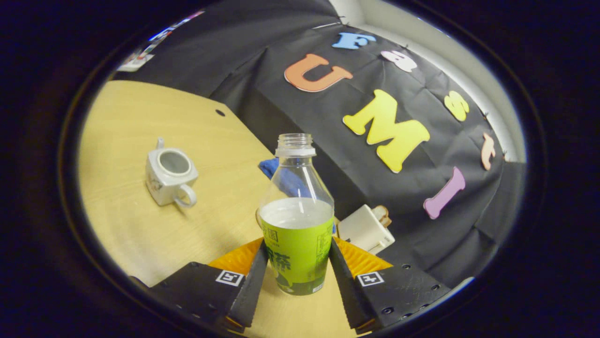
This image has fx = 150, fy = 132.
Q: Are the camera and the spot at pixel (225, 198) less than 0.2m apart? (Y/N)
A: N
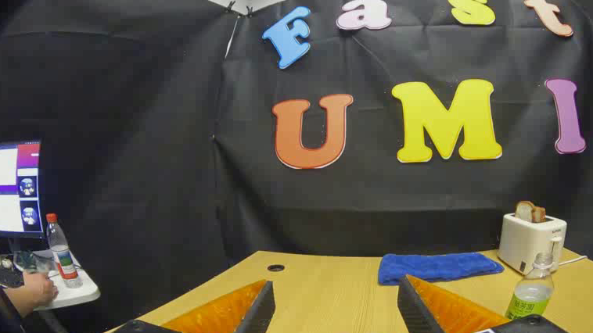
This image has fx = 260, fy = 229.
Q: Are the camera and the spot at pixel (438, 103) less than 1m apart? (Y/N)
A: Y
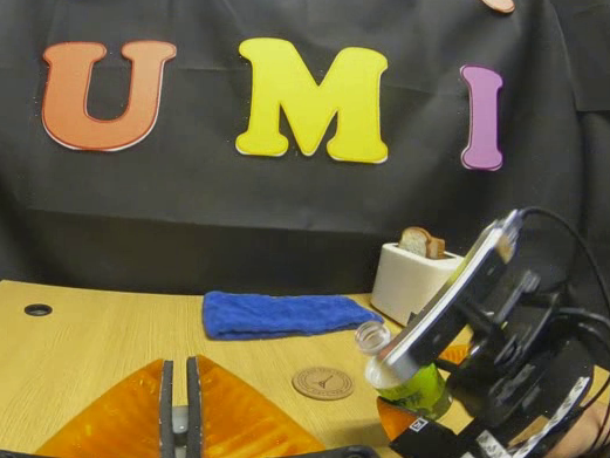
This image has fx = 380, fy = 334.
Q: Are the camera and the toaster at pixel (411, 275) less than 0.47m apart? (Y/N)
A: N
